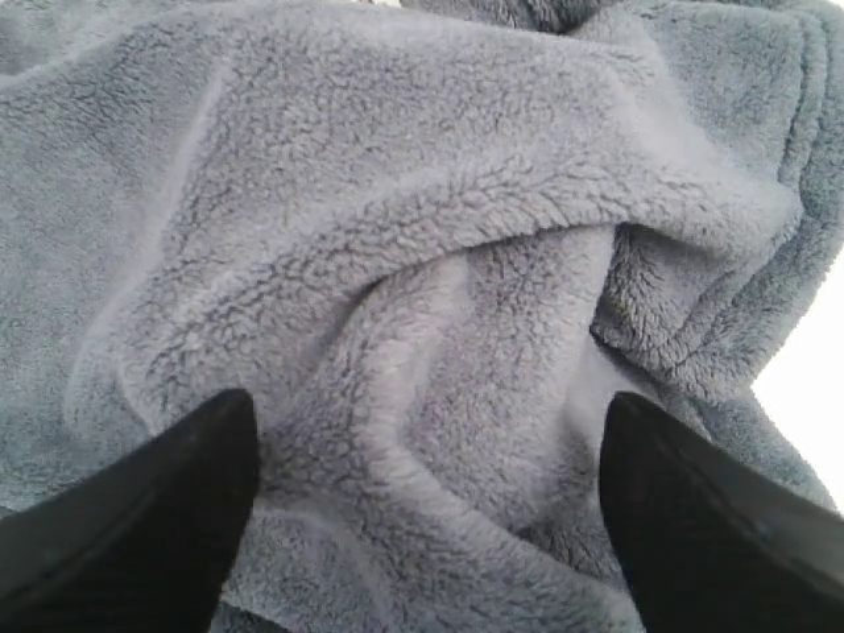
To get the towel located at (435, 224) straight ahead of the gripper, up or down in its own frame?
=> up
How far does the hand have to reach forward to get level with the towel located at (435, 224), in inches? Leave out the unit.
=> 0.5
